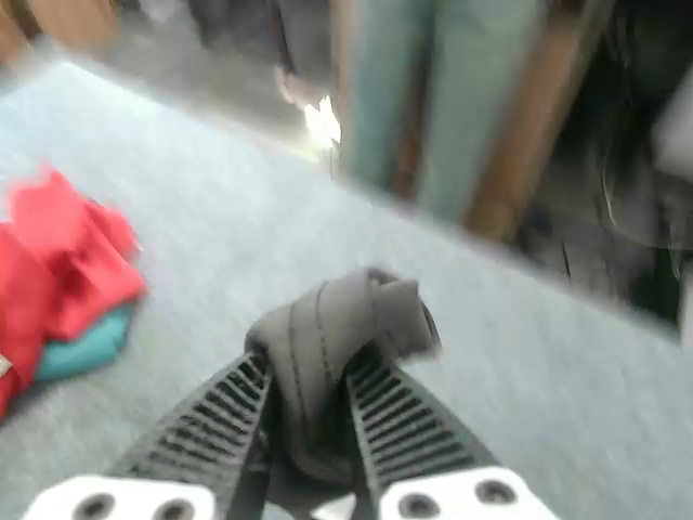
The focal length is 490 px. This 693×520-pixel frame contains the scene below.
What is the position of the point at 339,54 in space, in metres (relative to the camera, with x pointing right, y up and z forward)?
(-0.002, 0.365, 0.908)

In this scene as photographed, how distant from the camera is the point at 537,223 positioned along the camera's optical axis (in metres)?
1.390

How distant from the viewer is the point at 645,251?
1.349 metres

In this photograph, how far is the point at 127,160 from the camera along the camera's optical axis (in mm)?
501

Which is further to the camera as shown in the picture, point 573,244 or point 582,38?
point 573,244

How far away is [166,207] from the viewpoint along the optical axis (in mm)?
471

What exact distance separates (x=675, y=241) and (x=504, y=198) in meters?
0.452

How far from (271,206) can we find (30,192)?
0.649 feet

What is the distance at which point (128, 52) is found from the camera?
192.1 cm

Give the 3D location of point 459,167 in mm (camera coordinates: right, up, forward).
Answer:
(237, 171, 981)

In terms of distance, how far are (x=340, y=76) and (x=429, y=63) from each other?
173mm

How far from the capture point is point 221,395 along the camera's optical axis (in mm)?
99

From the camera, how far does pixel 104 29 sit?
72.99 inches

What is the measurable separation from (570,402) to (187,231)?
0.354 metres

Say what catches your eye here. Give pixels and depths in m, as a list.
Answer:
- dark shirt (347,313): 0.113 m

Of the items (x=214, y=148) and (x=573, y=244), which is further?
(x=573, y=244)

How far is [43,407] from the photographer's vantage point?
0.358 metres
